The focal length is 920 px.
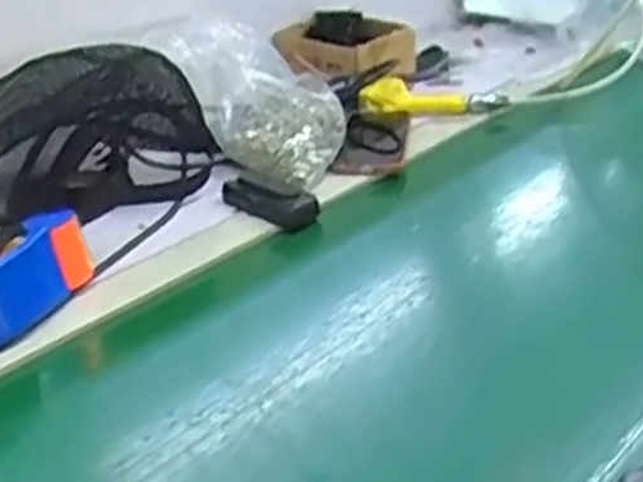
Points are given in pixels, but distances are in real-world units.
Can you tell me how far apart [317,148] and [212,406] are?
39.8 centimetres

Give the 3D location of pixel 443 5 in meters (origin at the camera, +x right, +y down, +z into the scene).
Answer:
(0.206, -0.397, 1.542)

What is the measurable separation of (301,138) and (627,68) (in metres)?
0.586

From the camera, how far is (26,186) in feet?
3.102

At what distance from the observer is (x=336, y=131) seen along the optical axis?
1.016m

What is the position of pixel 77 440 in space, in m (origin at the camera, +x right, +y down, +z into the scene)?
(-0.190, 0.156, 0.718)

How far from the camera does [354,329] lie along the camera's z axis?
731mm

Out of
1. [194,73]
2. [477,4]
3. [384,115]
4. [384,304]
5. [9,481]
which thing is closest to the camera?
[9,481]

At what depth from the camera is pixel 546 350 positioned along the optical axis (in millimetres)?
839

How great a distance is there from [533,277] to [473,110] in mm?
315

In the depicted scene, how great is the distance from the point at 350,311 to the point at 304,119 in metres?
0.297

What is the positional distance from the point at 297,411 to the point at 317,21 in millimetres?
758

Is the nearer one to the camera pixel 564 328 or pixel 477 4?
pixel 564 328

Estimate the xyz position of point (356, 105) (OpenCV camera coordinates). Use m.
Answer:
(0.046, -0.176, 1.187)

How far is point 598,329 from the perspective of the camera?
2.574 ft

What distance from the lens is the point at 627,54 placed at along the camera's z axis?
51.02 inches

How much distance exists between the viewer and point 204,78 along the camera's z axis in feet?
3.318

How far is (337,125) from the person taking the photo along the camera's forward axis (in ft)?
3.345

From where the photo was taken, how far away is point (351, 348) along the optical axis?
0.703 m

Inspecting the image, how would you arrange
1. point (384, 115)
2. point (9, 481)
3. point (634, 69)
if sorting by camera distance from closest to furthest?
point (9, 481) < point (384, 115) < point (634, 69)

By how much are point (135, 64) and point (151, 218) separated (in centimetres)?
15.7

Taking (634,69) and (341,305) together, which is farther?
(634,69)
